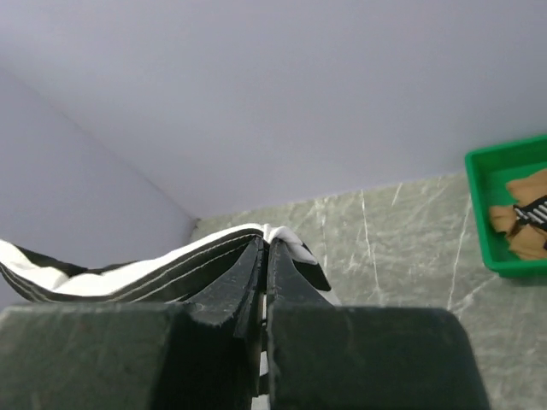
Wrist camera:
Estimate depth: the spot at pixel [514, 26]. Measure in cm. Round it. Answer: Roughly 46 centimetres from the viewpoint.
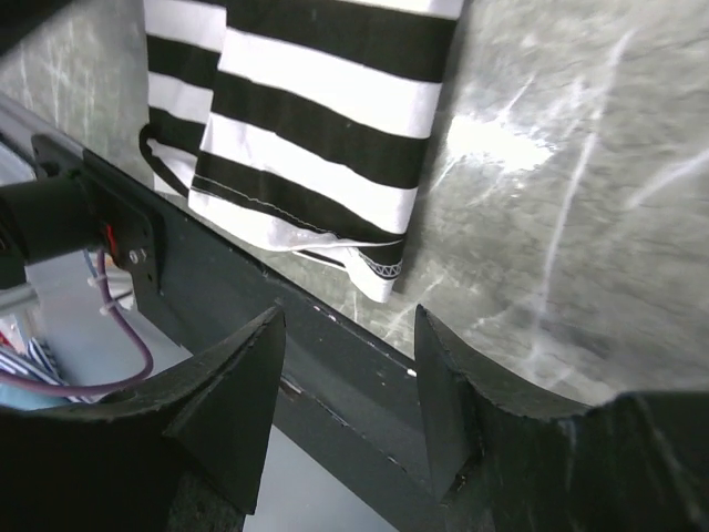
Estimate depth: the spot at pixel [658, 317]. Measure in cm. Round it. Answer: Roughly 14 centimetres from the viewpoint.
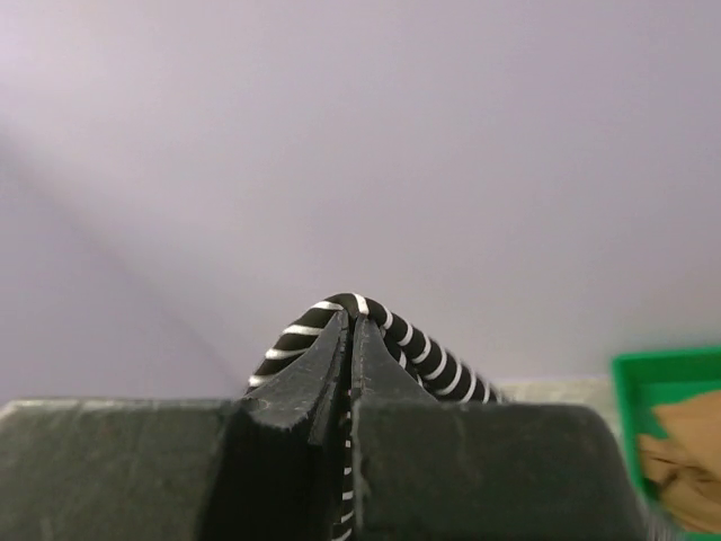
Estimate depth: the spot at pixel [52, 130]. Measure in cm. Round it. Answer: Roughly 66 centimetres from the viewpoint.
